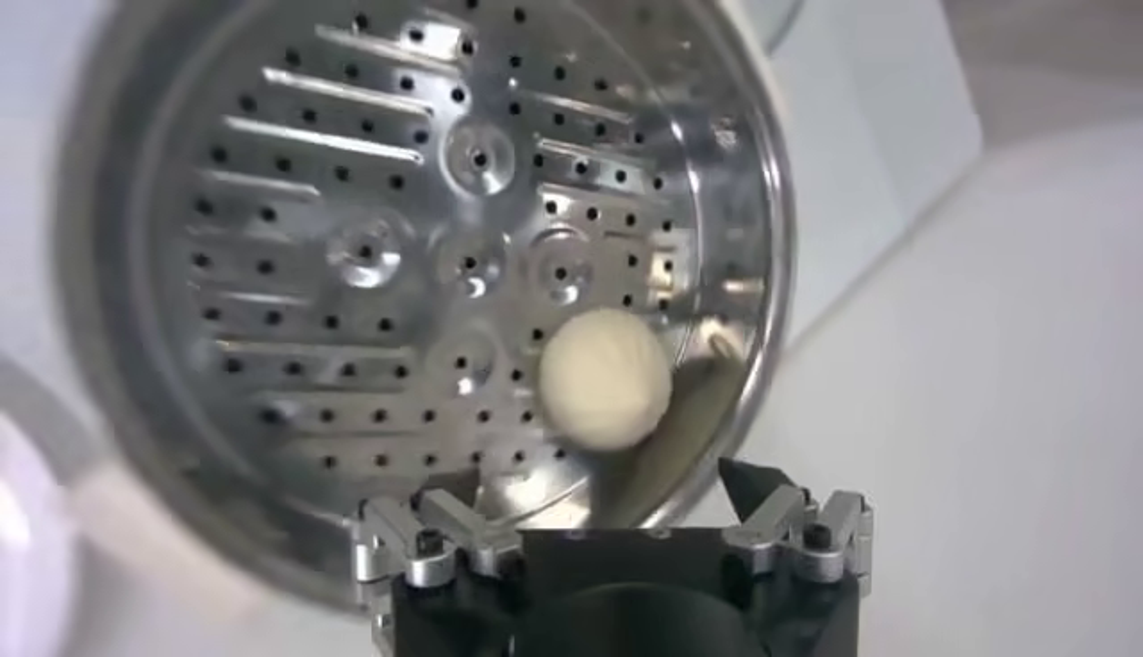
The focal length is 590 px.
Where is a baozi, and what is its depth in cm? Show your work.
Pixel: (608, 379)
Endpoints: (605, 309), (605, 450)
Size in pixels = 450 - 309 = 141 px
Real size: about 7.2 cm
Depth = focal length * real size / size in pixels = 590 * 7.2 / 141 = 30.1 cm
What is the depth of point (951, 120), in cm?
62.6
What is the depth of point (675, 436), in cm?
30.7
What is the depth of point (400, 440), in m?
0.294
